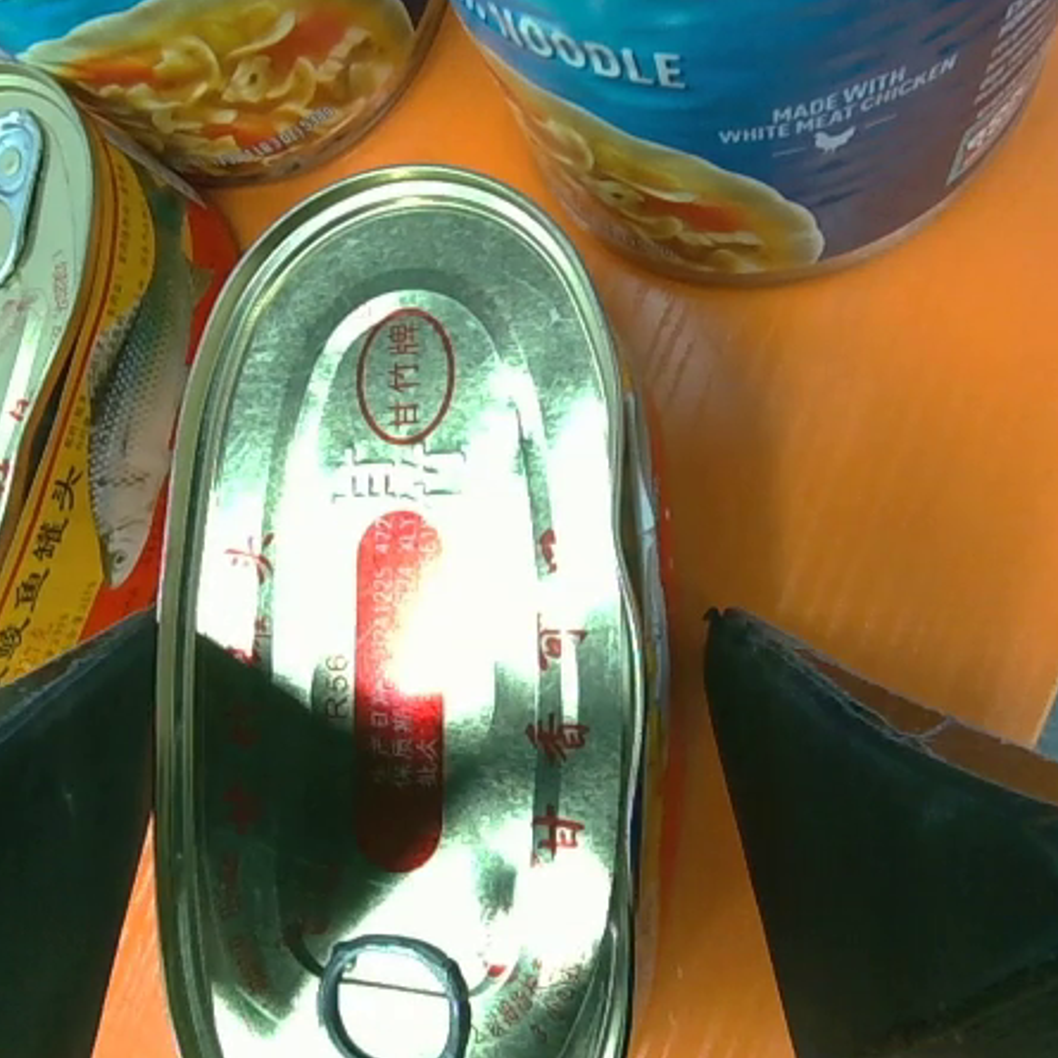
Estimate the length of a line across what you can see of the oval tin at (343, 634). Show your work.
Physical size ≈ 6.6 cm
Opposite edges: (163, 633), (641, 636)
Size in pixels = √((641 - 163)² + (636 - 633)²) = 478 px
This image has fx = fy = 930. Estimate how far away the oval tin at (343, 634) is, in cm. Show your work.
Depth = focal length · physical size / size in pixels = 930 · 6.6 / 478 = 12.8 cm
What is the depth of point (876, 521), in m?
0.144
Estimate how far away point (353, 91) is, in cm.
17.0
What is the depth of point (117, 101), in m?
0.159
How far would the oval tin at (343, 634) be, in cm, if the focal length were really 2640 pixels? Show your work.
Depth = focal length · physical size / size in pixels = 2640 · 6.6 / 478 = 36.5 cm
